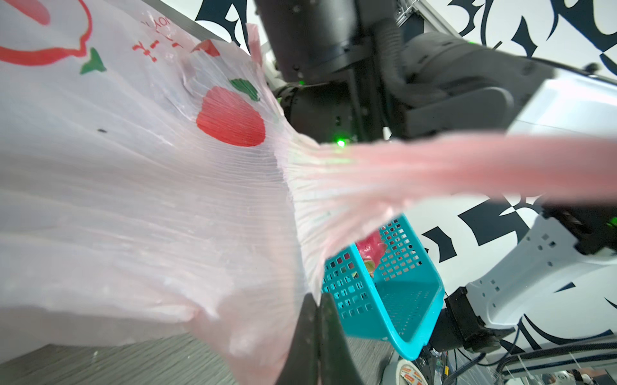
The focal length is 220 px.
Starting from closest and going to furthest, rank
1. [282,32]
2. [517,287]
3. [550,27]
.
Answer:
1. [282,32]
2. [517,287]
3. [550,27]

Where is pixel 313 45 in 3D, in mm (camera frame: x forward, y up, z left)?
(106, 64, 1)

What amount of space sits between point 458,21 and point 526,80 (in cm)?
80.2

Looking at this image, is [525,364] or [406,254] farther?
[525,364]

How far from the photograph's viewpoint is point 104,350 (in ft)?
0.47

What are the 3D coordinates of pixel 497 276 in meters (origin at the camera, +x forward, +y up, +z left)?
(0.331, -0.134, -0.278)

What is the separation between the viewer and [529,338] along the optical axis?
594mm

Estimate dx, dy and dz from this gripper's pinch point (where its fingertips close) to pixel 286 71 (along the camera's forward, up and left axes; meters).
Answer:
(0.024, 0.108, 0.016)

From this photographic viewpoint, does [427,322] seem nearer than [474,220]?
Yes

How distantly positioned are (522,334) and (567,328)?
0.315 ft

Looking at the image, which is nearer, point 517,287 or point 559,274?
point 559,274

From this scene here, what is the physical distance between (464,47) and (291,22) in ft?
0.30

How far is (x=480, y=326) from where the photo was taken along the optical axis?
35.4cm

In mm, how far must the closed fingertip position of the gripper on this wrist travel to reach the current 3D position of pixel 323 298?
15

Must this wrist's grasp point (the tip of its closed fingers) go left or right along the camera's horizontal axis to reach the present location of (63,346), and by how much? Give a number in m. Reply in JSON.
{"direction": "left", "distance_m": 0.153}

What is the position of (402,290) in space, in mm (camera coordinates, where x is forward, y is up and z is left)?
(392, -181, -157)

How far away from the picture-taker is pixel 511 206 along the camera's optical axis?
2.014 ft

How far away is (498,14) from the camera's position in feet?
2.04

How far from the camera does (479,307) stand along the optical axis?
35.8 centimetres

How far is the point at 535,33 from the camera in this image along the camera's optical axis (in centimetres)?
58.0

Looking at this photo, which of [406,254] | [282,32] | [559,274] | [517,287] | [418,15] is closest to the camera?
[282,32]

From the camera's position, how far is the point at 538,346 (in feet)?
1.91

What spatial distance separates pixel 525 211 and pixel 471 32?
1.705ft

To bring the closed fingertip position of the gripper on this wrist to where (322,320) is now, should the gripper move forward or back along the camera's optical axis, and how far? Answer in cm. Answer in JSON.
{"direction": "back", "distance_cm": 2.1}

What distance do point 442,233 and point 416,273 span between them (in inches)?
14.90

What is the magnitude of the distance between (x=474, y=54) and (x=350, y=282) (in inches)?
8.43

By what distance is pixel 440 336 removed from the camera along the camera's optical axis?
0.41 meters
